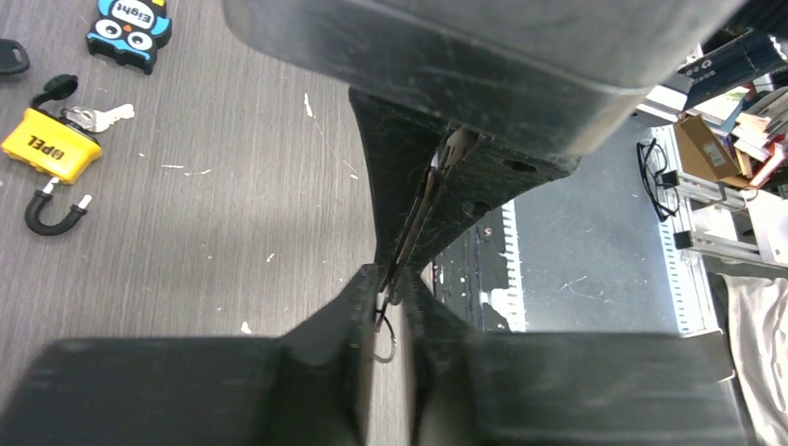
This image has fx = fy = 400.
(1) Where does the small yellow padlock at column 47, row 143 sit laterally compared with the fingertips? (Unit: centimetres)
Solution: 24.6 cm to the left
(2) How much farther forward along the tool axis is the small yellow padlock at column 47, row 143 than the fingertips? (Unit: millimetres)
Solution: approx. 148 mm
